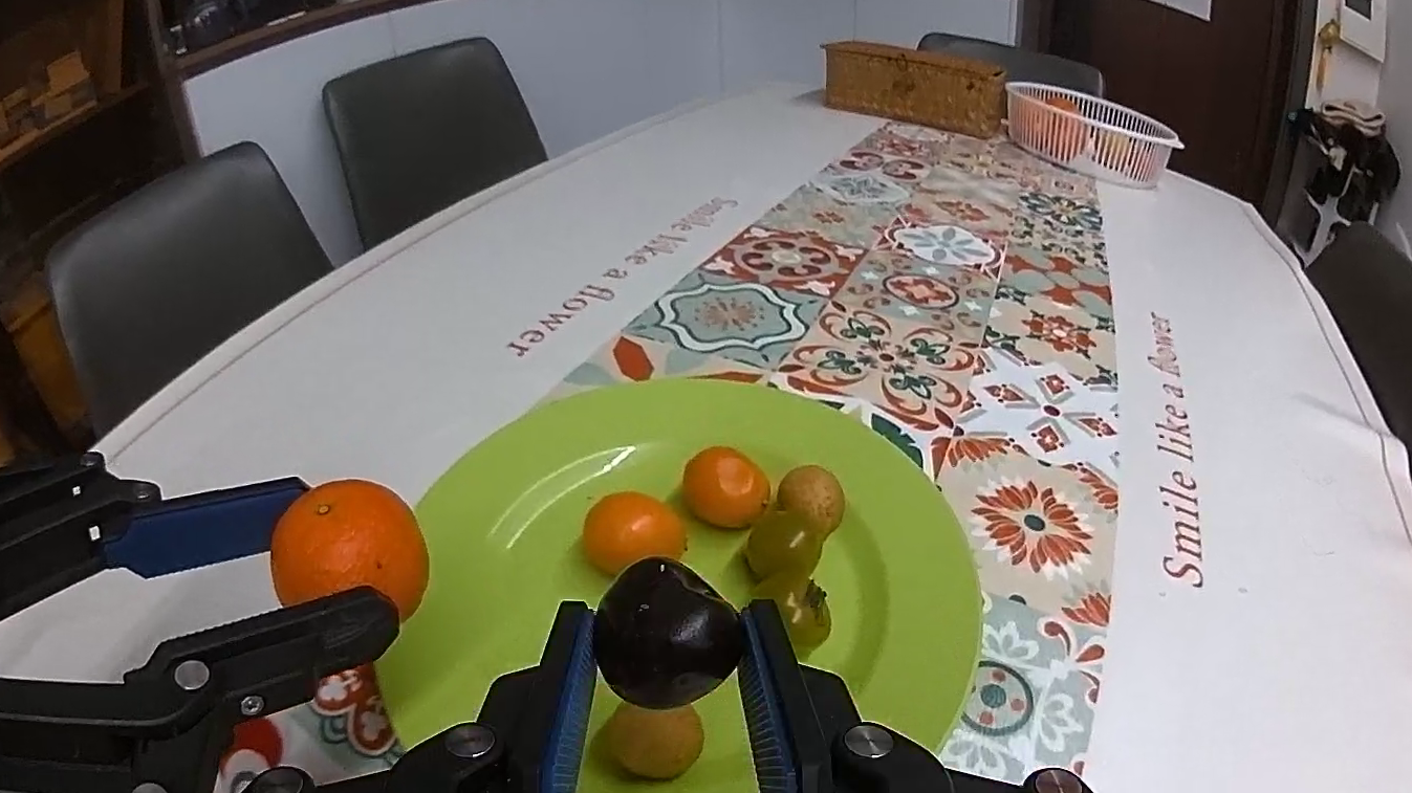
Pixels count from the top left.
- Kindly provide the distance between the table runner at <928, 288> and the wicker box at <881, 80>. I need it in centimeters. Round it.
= 54
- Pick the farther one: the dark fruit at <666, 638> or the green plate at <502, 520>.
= green plate
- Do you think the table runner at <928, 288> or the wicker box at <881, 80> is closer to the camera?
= table runner
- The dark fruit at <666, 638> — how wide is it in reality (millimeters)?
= 26
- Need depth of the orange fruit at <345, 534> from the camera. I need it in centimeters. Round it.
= 13
